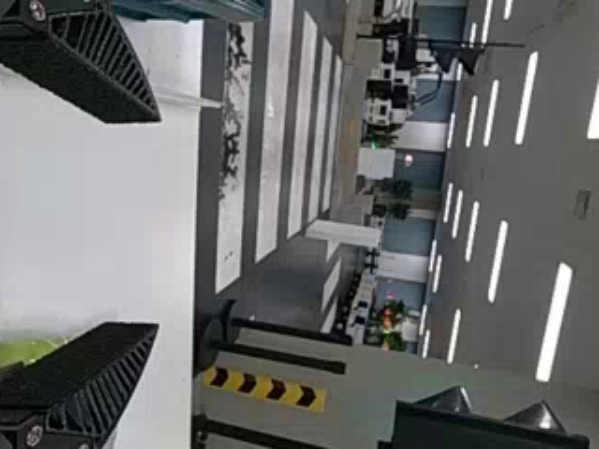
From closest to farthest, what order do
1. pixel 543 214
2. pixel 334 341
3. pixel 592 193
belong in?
pixel 334 341 → pixel 592 193 → pixel 543 214

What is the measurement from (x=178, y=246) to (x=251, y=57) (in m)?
2.359

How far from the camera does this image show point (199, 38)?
0.607 m

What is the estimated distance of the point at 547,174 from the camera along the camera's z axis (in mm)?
4560

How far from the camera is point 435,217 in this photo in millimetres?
13922

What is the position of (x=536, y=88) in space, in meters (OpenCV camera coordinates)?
(3.177, -1.824, 5.377)

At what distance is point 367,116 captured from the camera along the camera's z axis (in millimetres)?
8900

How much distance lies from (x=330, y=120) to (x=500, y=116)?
3472mm

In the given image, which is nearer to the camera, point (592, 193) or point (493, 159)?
point (592, 193)

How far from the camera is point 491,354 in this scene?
5.812 meters

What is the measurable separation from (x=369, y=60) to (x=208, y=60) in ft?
15.887

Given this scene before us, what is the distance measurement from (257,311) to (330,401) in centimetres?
129.7

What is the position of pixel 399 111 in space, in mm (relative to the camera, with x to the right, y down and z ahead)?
(2313, -2619, 9332)

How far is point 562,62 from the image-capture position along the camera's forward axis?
4550mm

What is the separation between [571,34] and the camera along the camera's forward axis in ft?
14.352

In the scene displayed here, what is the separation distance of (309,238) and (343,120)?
2.412 m

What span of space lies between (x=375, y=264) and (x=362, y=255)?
30.18 inches

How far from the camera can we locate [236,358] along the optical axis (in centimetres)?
270.9

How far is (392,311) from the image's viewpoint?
1072.9 centimetres

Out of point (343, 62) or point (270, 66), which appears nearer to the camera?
point (270, 66)

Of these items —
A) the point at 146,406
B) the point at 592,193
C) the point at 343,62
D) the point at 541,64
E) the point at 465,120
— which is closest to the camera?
the point at 146,406

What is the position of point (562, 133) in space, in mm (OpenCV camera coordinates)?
(2806, -971, 4276)

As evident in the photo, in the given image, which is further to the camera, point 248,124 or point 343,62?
point 343,62
